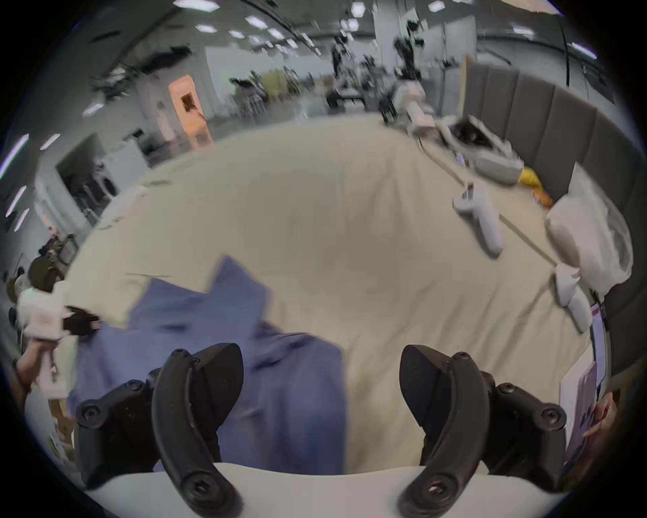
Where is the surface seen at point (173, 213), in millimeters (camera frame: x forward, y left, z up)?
(330, 331, 100)

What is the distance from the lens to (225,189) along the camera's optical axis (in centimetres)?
35.1

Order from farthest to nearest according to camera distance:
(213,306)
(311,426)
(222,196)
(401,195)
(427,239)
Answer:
1. (222,196)
2. (401,195)
3. (427,239)
4. (213,306)
5. (311,426)

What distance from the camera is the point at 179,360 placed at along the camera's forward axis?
0.060 meters

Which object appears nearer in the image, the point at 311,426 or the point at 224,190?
the point at 311,426

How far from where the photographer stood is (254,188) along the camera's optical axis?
332mm

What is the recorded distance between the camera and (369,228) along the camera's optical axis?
23.8 cm

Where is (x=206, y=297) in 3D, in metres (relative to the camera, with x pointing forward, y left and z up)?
(0.199, 0.140, -0.045)

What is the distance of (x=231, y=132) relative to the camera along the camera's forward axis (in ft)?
9.156

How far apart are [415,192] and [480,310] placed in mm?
205

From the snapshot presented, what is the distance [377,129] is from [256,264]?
54.9 centimetres

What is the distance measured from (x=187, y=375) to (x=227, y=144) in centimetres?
79.7

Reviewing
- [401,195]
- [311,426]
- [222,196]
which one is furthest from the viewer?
[222,196]

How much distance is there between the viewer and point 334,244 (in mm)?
228

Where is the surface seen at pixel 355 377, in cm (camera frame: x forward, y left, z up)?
(14.0, -2.7, -9.9)

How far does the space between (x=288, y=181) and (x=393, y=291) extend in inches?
10.57

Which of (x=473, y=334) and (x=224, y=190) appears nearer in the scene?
(x=473, y=334)

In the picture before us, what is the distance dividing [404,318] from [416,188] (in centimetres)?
22.7

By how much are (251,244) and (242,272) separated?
0.153 feet

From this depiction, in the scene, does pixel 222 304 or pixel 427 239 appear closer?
pixel 222 304

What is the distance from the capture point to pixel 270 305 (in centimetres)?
18.9

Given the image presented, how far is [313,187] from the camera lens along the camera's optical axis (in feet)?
1.013

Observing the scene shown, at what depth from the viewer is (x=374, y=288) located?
189 mm
